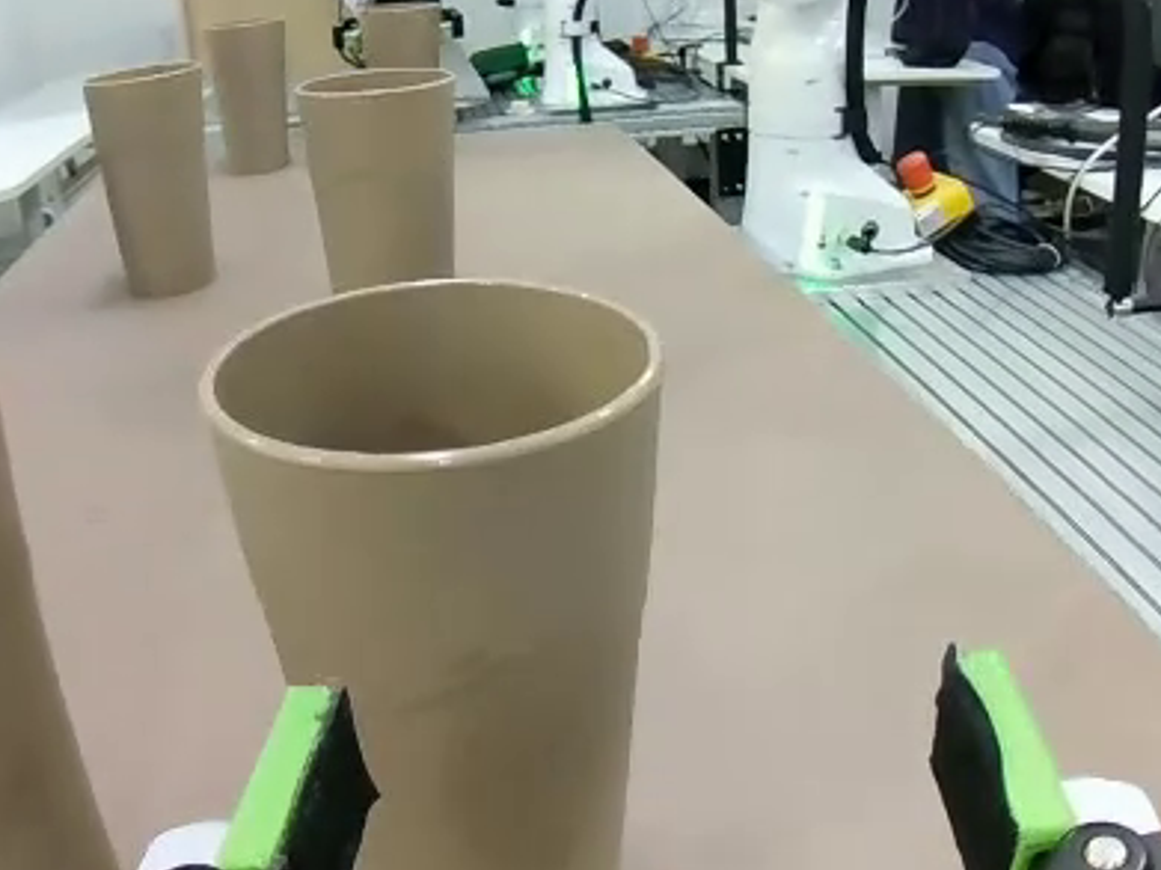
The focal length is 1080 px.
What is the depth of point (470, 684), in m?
0.18
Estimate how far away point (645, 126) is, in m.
2.24
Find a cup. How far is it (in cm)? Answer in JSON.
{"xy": [435, 589], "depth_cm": 17.1}
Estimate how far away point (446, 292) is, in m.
0.24
